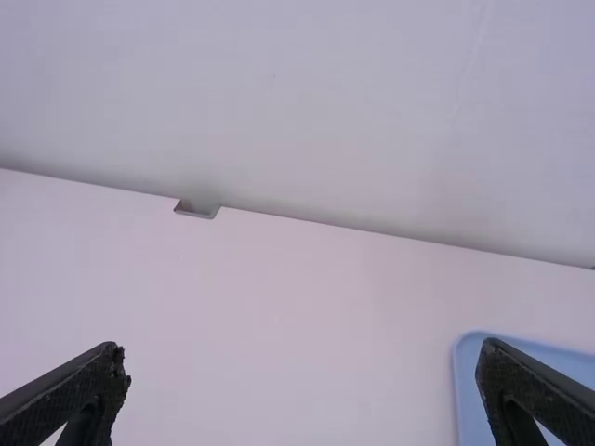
So how far away from us is the point at [355, 111] in this picture? Report lengths in centimeters. Round it.
43
What's the range from the camera to the point at [124, 86]? Report lengths in centimeters. Round it.
47
Which one is less deep in the scene, the point at [165, 112] or the point at [263, 333]?
point at [263, 333]
In this image, is the point at [322, 224] over 100 centimeters away from the camera?
no
Is the point at [97, 296] located more distant from the camera compared to the point at [356, 22]?
yes
I want to know how far the point at [124, 86] is from the point at [263, 333]. Report lengths in centimeters. Round it.
36
